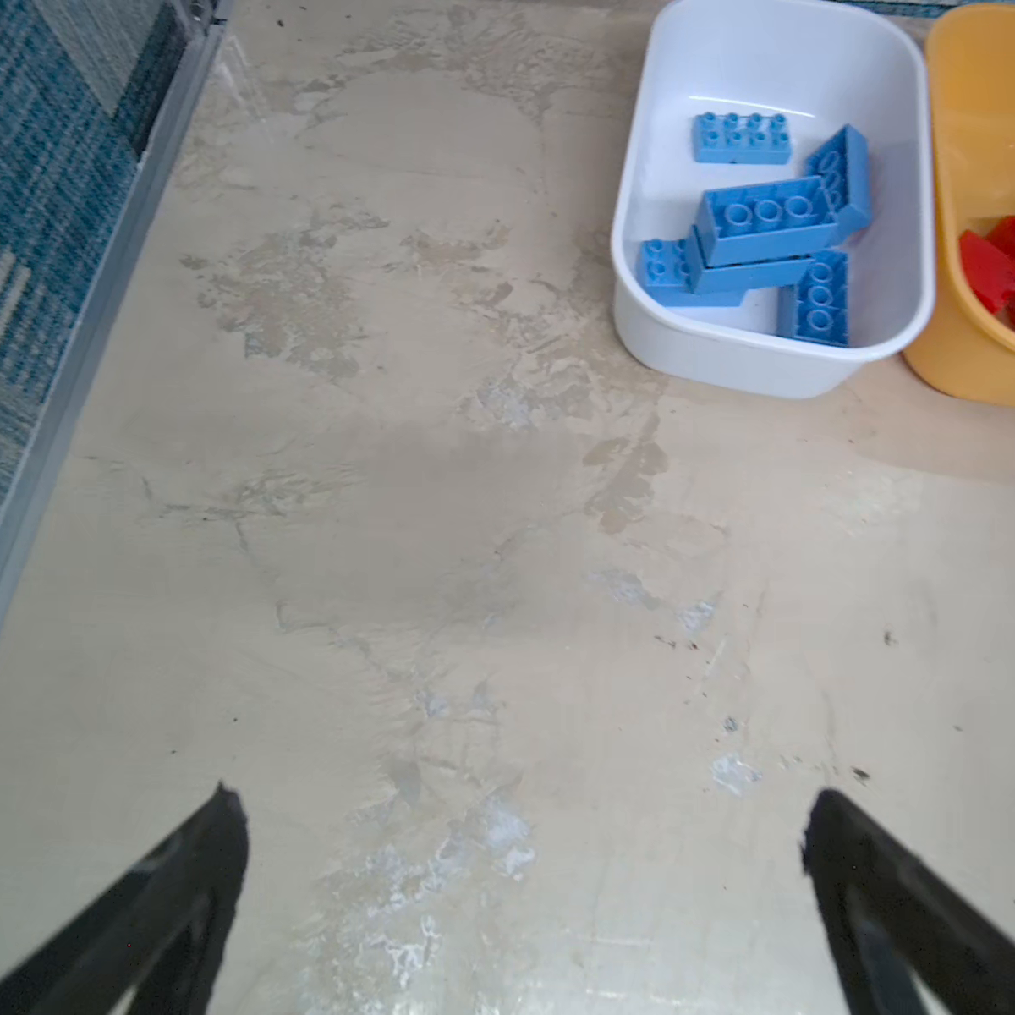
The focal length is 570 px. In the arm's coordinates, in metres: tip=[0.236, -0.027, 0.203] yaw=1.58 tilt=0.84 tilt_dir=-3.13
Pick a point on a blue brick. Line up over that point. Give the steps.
Blue brick: pixel (729, 139)
Where the gripper would land: (517, 761)
Error right in the image ≈ 0.142 m
Error up in the image ≈ 0.359 m
Image right, in the arm's axes = (cos(yaw), sin(yaw)) = (cos(1.58), sin(1.58)) = (-0.009, 1.000)
Image up, in the arm's axes = (-sin(yaw), cos(yaw)) = (-1.000, -0.009)
Move = error right × image right + error up × image up = 0.142 × (-0.009, 1.000) + 0.359 × (-1.000, -0.009) = (-0.360, 0.139) m
New position = tip + move = (0.236, -0.027) + (-0.360, 0.139) = (-0.124, 0.112) m
Length of the move = √((-0.360)² + 0.139²) = 0.386 m
Lined up already (within 0.02 m)? 0.386 ≥ 0.02, so no
